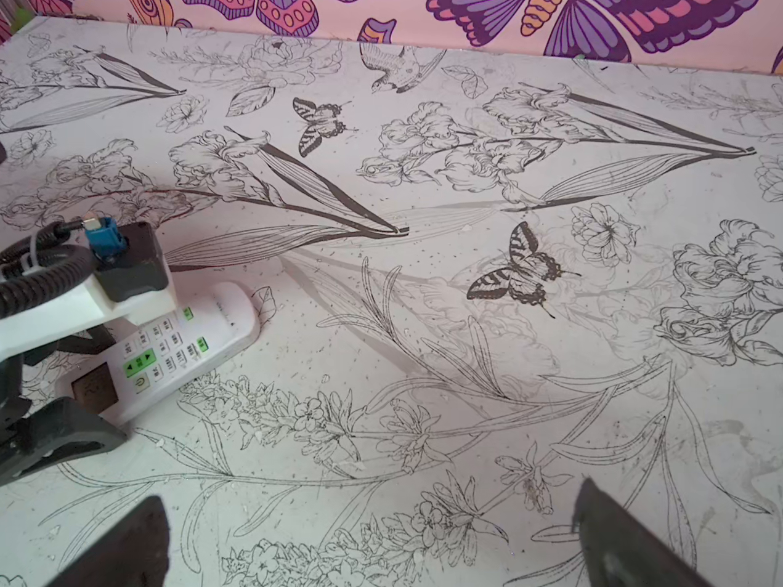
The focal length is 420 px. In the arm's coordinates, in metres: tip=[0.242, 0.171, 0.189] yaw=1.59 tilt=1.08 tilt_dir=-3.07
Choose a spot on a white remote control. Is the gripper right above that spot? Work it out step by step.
White remote control: at (194, 338)
Where the gripper would land: (400, 563)
Error right in the image ≈ -0.144 m
Error up in the image ≈ 0.134 m
Image right, in the arm's axes = (cos(yaw), sin(yaw)) = (cos(1.59), sin(1.59)) = (-0.019, 1.000)
Image up, in the arm's axes = (-sin(yaw), cos(yaw)) = (-1.000, -0.019)
Move = error right × image right + error up × image up = -0.144 × (-0.019, 1.000) + 0.134 × (-1.000, -0.019) = (-0.131, -0.147) m
Target = tip + move = (0.242, 0.171) + (-0.131, -0.147) = (0.111, 0.024) m
Distance to move = √((-0.131)² + (-0.147)²) = 0.197 m
Lined up (within 0.02 m)? 0.197 ≥ 0.02, so no
